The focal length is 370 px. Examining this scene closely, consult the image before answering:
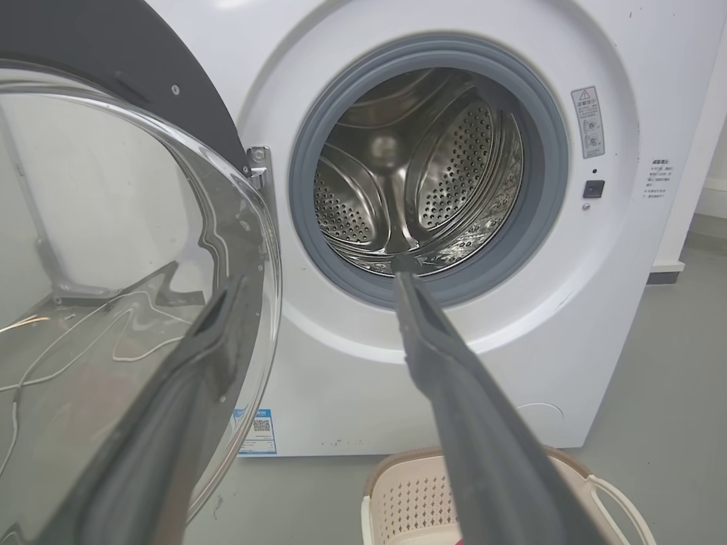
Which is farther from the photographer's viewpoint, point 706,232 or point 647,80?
point 706,232

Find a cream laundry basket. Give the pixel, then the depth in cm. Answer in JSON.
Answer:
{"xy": [407, 484], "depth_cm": 53.5}

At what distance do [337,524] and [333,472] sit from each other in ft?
0.286

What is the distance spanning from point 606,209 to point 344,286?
34.8 centimetres

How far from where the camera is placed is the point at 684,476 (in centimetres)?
65.8

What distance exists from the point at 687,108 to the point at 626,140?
0.212ft

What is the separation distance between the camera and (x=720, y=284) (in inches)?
47.84

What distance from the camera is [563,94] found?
42.4 cm

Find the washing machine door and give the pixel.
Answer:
[36,228]

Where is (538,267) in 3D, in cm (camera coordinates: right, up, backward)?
(23.4, 0.7, -52.5)

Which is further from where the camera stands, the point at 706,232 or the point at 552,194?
the point at 706,232

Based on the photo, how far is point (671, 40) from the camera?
0.390 metres

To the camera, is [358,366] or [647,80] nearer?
[647,80]

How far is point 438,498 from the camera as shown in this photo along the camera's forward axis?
55.6 centimetres

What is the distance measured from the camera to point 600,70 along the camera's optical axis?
414 millimetres

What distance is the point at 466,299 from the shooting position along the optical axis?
21.26 inches

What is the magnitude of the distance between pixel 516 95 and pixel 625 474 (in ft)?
2.143

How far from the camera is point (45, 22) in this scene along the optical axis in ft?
0.598

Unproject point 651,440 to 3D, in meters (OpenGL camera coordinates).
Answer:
(0.531, -0.312, -0.722)
